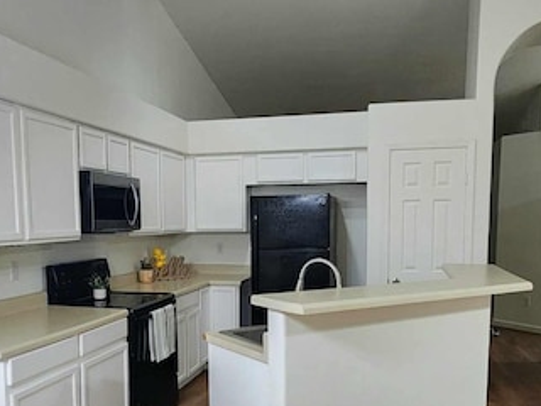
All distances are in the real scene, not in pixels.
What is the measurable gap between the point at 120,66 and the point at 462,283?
330cm

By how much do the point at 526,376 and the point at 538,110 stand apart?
3795 mm

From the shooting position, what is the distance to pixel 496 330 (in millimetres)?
6507

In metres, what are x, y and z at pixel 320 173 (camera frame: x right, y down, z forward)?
(0.47, -0.25, 5.05)

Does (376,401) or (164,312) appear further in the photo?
(164,312)

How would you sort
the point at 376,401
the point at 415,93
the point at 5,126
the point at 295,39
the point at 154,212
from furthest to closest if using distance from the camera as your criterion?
the point at 415,93
the point at 295,39
the point at 154,212
the point at 5,126
the point at 376,401

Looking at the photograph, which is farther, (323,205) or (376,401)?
(323,205)

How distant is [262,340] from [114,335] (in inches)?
47.2

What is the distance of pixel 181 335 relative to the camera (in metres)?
4.21

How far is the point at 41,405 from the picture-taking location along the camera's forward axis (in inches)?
94.2

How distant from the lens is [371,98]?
7.01 meters

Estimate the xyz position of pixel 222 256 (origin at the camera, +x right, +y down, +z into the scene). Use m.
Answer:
(-0.52, 0.59, 5.64)

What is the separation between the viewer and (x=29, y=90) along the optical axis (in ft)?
9.58

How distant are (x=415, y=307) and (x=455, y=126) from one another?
2.38 metres

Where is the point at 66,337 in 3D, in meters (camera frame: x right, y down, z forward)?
(-1.05, 0.70, 2.62)

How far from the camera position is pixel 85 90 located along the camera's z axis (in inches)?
137

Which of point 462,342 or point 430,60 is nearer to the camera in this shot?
point 462,342

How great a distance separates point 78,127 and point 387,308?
227 cm

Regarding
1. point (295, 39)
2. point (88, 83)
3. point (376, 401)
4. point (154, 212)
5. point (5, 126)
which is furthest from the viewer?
point (295, 39)

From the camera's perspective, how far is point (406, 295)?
2.12 metres

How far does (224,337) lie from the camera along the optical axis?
2.40m

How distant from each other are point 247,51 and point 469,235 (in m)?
3.25

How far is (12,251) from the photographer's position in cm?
316
